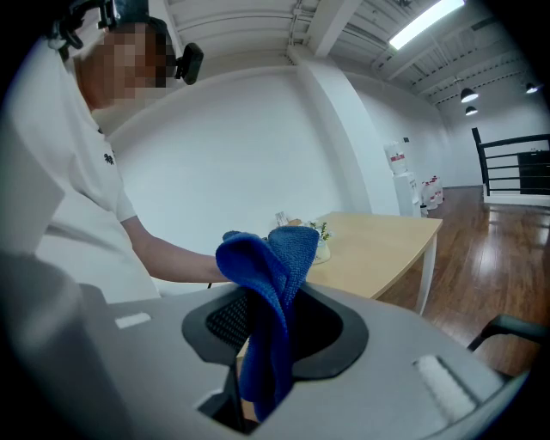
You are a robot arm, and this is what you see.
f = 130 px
How far back from the lens is the spot at pixel 326,202?
Options: 86 inches | 145 inches | 243 inches | 51 inches
-> 51 inches
how far away is the spot at pixel 201,168 from the camera in this shot
Options: 81 inches | 159 inches | 21 inches | 41 inches
-> 41 inches
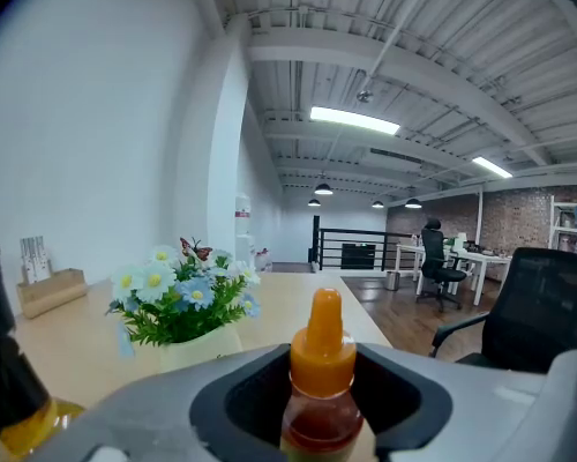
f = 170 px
How far back from the lens is the spot at pixel 282,172?
Options: 44 inches | 124 inches | 74 inches | 209 inches
-> 209 inches
how far away is the spot at pixel 235,313 from the camera in this shot
Options: 14 inches | 7 inches | 30 inches | 3 inches
-> 7 inches
